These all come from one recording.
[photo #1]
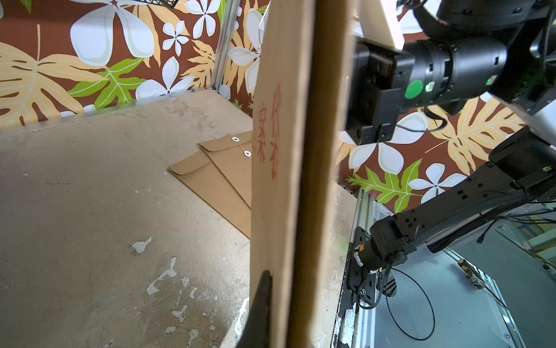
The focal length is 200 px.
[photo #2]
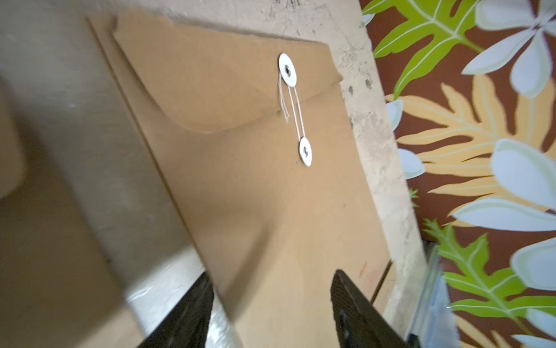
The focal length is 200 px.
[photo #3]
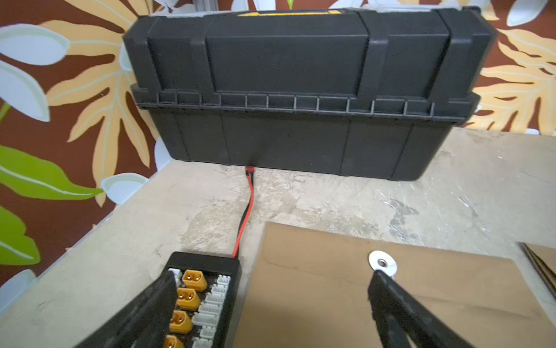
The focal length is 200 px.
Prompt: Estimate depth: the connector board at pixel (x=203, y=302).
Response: 158 mm.

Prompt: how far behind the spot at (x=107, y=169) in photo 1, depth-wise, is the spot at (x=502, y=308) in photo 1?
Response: 266 mm.

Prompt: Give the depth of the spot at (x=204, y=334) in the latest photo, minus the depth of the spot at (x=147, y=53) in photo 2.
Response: 35 mm.

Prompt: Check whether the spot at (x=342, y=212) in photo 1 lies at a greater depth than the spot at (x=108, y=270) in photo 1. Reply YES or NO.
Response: YES.

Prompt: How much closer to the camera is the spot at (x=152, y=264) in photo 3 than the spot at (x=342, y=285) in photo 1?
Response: 267 mm.

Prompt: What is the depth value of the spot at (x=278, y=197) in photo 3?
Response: 263 mm.

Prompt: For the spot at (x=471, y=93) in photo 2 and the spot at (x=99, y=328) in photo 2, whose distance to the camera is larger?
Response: The spot at (x=471, y=93) in photo 2.

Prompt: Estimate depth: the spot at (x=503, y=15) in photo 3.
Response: 329 mm.

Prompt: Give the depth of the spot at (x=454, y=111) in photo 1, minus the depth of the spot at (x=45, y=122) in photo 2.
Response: 103 mm.

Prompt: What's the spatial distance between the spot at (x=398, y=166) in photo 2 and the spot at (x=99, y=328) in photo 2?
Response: 411 mm.

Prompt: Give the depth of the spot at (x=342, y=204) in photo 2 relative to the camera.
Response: 227 mm.

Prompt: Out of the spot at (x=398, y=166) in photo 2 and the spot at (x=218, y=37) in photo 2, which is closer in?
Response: The spot at (x=218, y=37) in photo 2.

